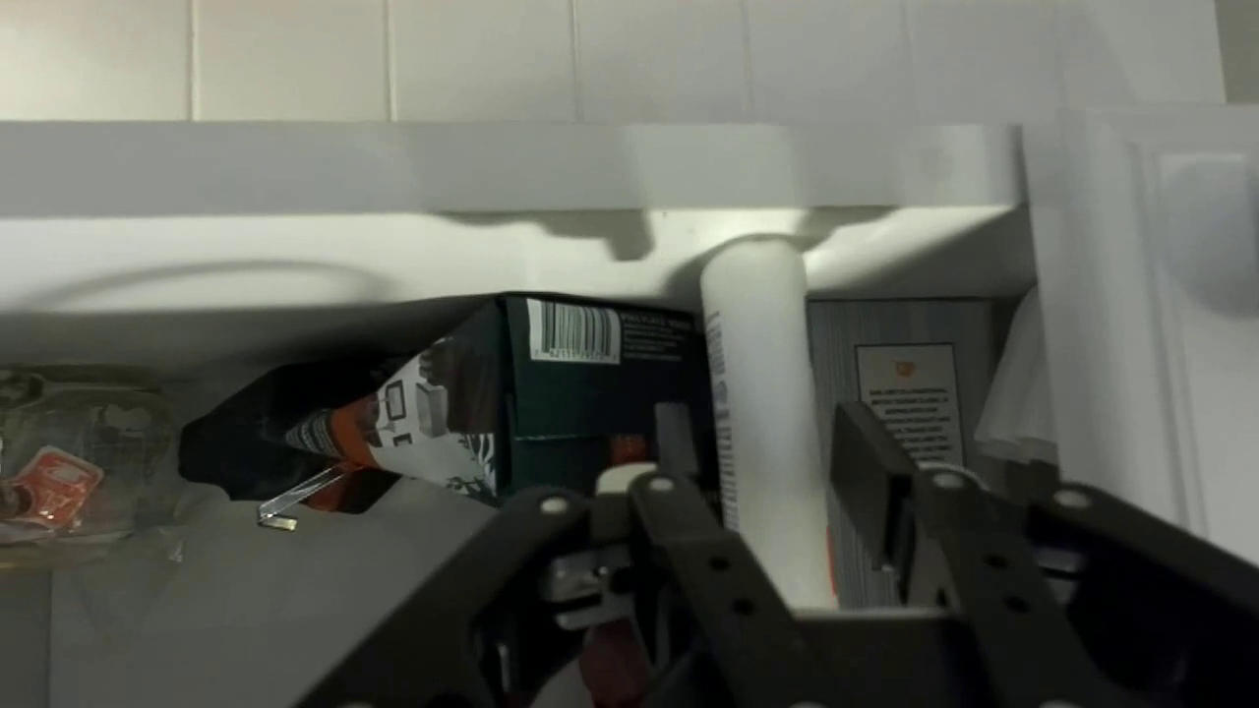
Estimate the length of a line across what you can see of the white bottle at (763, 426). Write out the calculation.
Real size ≈ 2.8 cm
Edge pixels: (716, 431), (817, 421)
Size in the image = √((817 - 716)² + (431 - 421)²) = 101 px
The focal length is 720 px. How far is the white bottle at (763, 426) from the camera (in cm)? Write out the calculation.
Depth = focal length · real size / size in the image = 720 · 2.8 / 101 = 20.0 cm
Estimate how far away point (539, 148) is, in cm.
14.3
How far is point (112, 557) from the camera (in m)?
0.353
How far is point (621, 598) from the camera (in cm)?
12.2
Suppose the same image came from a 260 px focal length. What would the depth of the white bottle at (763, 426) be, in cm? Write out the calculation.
Depth = focal length · real size / size in the image = 260 · 2.8 / 101 = 7.2 cm
